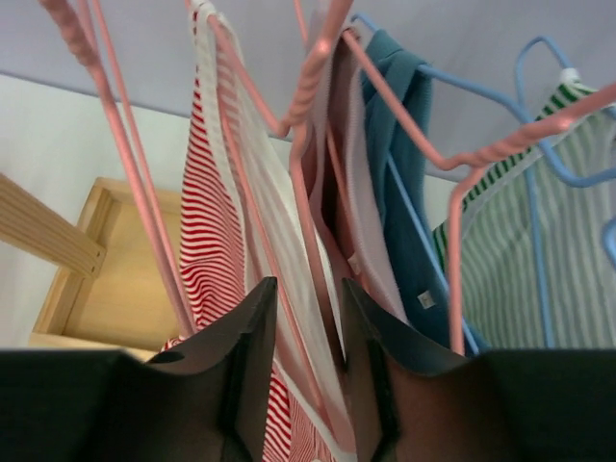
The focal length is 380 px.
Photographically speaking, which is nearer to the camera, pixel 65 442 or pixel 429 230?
pixel 65 442

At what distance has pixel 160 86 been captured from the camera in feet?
1.946

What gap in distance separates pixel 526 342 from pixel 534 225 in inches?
3.39

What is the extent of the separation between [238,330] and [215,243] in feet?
0.881

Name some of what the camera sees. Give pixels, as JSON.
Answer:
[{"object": "pink hanger wire", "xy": [308, 87]}]

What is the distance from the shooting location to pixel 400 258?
278 millimetres

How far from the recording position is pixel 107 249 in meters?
0.547

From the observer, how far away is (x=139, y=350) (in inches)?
18.81

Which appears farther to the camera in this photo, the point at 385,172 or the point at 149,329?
the point at 149,329

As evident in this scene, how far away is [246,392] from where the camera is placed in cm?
7.8

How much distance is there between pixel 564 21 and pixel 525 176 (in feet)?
0.821

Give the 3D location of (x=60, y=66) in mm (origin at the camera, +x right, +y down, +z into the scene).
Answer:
(-395, -264, 584)

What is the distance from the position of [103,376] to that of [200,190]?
0.289m

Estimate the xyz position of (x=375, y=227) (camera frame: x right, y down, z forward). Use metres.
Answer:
(0.037, -0.004, 0.219)

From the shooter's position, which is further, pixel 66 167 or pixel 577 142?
pixel 66 167

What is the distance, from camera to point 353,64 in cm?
20.1

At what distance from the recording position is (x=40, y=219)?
0.372 meters

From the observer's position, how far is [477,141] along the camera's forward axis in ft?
1.983
